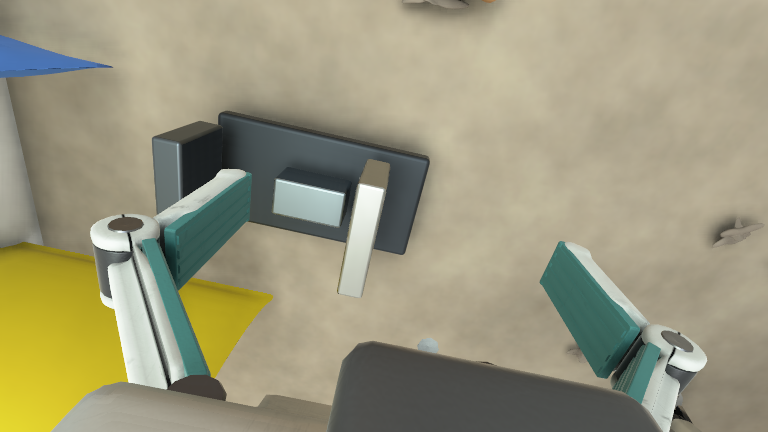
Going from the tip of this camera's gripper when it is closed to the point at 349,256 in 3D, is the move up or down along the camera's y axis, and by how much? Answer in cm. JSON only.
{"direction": "down", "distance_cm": 3.8}

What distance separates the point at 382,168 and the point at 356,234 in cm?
8.4

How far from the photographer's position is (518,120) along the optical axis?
0.474 meters

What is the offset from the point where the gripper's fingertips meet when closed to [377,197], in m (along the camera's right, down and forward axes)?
(-0.015, -0.025, 0.188)

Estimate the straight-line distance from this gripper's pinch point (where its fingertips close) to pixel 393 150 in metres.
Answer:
0.312

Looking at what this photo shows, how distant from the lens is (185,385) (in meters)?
0.054

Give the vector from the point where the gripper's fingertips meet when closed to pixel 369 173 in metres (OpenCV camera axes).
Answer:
(-0.024, -0.051, 0.213)

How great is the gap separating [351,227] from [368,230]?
0.059 ft

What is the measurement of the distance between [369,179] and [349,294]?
0.136 meters

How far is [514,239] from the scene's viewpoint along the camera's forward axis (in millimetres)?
547

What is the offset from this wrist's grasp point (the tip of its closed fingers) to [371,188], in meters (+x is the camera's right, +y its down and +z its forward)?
(-0.021, -0.033, 0.184)

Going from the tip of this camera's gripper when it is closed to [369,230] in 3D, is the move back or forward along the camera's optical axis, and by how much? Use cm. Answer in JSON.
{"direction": "forward", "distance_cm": 20.4}

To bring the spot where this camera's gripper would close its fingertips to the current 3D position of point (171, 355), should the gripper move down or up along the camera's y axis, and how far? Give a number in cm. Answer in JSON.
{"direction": "down", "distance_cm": 2.2}

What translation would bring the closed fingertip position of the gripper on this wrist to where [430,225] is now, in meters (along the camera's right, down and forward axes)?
(0.062, 0.008, 0.374)

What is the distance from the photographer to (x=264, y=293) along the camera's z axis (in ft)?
1.911

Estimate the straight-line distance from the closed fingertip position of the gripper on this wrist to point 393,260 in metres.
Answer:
0.409

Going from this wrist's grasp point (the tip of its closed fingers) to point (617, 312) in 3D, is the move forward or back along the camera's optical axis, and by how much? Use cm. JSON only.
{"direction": "back", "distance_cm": 4.8}

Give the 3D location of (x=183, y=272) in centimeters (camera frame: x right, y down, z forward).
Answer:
(-6.8, 1.9, 12.3)

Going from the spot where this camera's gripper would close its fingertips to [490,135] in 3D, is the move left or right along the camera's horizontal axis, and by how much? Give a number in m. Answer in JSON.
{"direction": "right", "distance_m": 0.134}

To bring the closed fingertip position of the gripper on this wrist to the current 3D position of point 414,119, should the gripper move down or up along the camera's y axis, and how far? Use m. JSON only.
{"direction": "up", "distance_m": 0.135}
